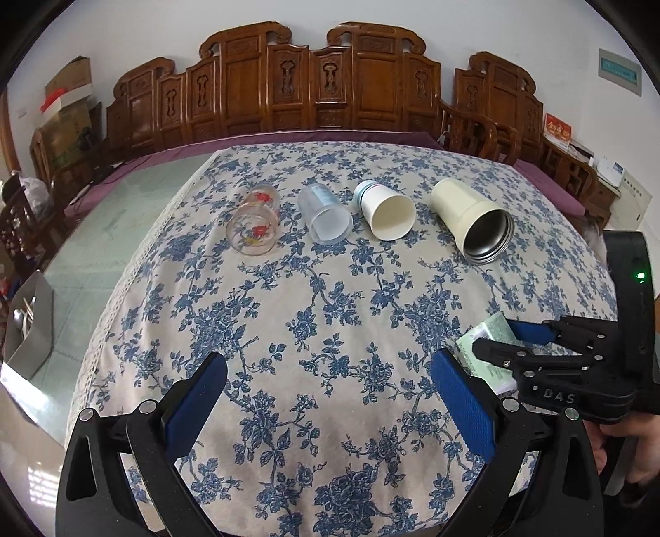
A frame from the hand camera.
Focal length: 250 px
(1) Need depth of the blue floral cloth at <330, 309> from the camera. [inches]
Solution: Depth: 11 inches.
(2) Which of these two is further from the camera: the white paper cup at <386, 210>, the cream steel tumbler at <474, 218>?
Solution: Probably the white paper cup.
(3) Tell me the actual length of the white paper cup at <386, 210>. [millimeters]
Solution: Best guess, 97 millimeters.
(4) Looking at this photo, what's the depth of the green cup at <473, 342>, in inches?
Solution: Somewhere near 7 inches.
